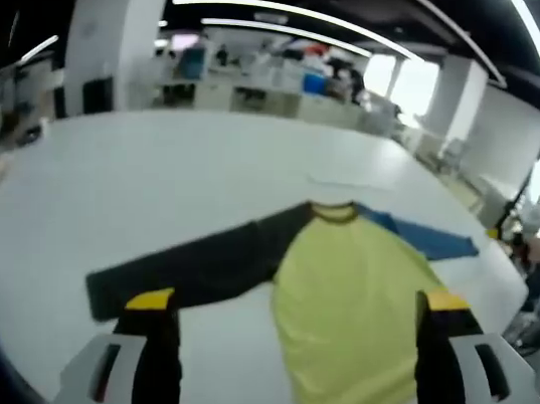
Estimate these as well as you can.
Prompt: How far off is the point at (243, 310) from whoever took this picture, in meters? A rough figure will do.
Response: about 0.26 meters

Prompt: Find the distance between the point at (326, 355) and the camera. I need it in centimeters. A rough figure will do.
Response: about 21 centimeters

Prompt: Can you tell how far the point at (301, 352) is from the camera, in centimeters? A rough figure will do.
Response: about 22 centimeters

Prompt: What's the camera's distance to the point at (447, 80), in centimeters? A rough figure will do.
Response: about 270 centimeters

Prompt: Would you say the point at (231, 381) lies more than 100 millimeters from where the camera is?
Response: yep

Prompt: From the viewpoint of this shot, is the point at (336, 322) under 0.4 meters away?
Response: yep

